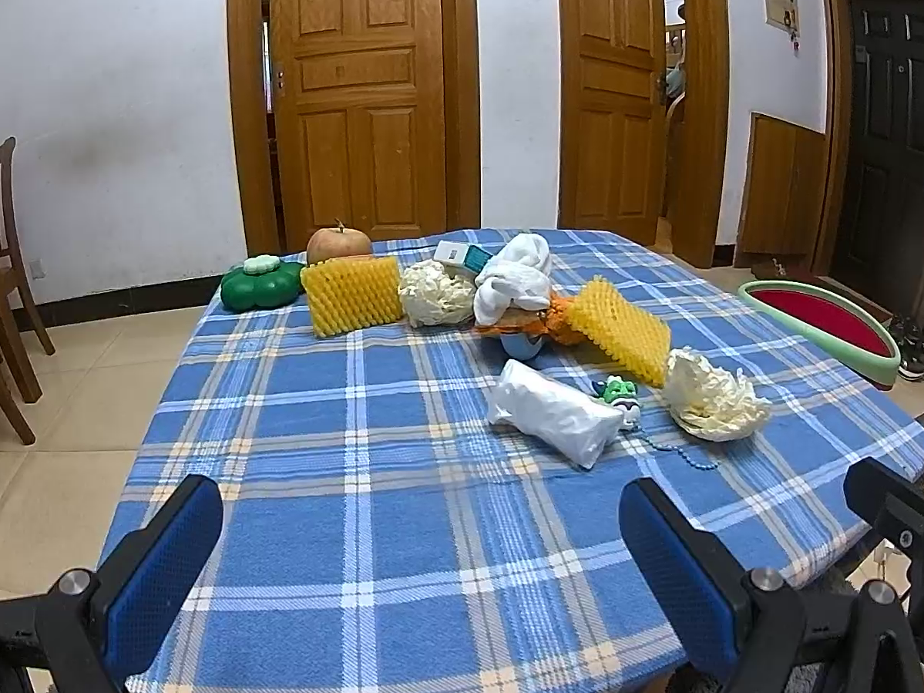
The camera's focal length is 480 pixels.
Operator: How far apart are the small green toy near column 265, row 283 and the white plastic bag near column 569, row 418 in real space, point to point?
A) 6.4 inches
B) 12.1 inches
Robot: B)
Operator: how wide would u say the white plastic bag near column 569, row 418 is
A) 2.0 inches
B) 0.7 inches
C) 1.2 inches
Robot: C)
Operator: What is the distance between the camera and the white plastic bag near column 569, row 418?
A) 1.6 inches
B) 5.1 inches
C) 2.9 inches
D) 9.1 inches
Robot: D)
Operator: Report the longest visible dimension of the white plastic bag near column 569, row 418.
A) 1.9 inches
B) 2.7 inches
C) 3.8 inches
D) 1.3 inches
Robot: B)
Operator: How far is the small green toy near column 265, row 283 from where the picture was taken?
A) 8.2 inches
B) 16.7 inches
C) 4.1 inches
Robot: B)
